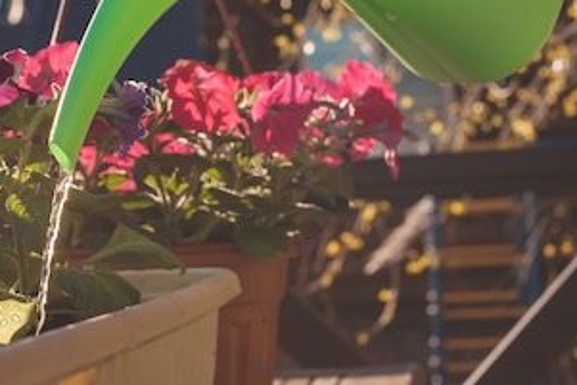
1. How far does the camera sit from the flowering shrub at x=238, y=154, in meters? Reply in plain English.
Around 1.61 m.
